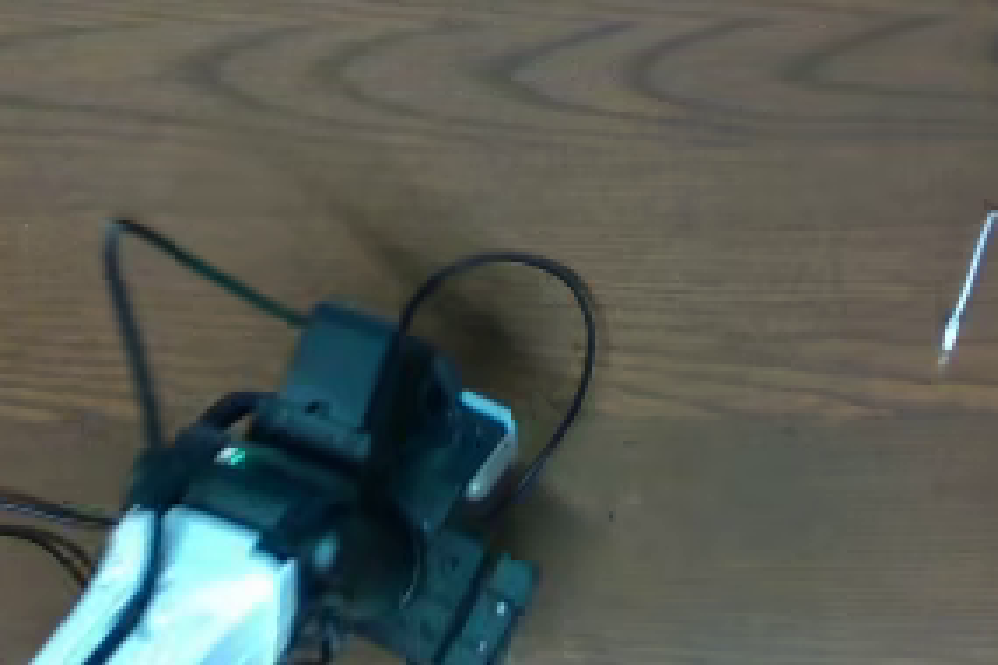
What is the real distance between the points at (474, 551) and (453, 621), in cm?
3.4
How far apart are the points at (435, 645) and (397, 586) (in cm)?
4.0
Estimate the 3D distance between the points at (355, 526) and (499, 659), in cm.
17.5
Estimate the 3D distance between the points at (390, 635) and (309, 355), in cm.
16.1
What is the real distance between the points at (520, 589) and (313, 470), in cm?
19.3
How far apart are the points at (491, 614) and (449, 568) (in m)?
0.032
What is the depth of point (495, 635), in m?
0.757
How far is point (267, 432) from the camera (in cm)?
64.5
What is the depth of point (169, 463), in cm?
58.3
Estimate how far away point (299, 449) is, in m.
0.643
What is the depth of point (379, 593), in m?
0.708
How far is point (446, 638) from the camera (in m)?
0.742
